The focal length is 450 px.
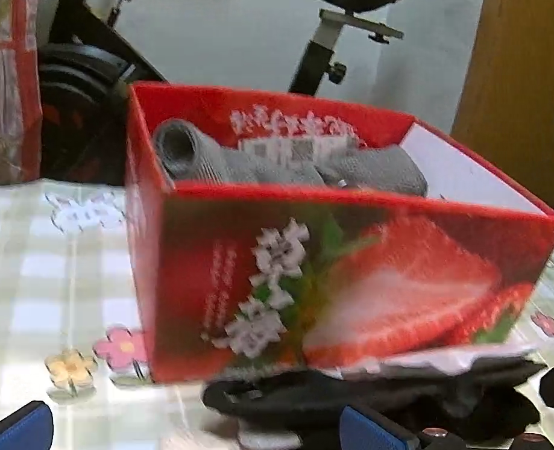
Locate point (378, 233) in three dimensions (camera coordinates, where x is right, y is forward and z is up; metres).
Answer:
(0.056, 0.242, -0.003)

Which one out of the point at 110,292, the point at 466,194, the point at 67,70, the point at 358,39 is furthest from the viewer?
the point at 358,39

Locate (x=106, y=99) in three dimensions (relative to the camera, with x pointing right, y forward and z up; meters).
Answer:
(-0.388, 0.986, 0.310)

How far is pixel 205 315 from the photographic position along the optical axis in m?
0.233

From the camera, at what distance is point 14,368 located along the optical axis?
23.2 centimetres

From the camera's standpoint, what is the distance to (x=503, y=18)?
0.695 m

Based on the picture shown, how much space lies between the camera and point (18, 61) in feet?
2.469

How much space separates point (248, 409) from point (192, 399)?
6.9 cm

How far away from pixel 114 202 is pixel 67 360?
22.4 centimetres

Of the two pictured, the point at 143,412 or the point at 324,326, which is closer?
the point at 143,412

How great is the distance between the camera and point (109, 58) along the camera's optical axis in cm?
96.4

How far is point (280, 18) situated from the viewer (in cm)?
123.5

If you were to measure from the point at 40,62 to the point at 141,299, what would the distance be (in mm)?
907

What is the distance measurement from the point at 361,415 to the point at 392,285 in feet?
0.506

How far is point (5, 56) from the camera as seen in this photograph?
0.692 metres

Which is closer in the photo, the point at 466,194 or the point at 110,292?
the point at 110,292

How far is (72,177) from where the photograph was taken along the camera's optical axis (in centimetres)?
106.9

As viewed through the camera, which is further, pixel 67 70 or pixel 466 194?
pixel 67 70

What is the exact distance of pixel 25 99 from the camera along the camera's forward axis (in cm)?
80.1

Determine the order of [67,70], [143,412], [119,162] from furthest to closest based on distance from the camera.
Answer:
1. [119,162]
2. [67,70]
3. [143,412]

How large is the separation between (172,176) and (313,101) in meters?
0.171

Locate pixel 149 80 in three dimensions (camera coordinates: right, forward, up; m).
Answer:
(-0.286, 1.005, 0.352)

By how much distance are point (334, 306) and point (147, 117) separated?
24.3 centimetres
